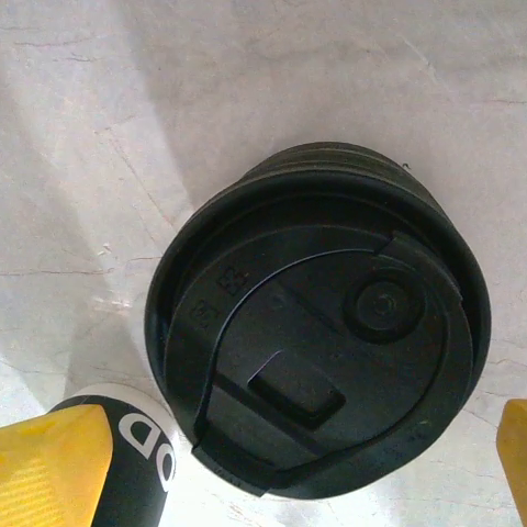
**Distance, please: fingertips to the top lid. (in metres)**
0.021 m

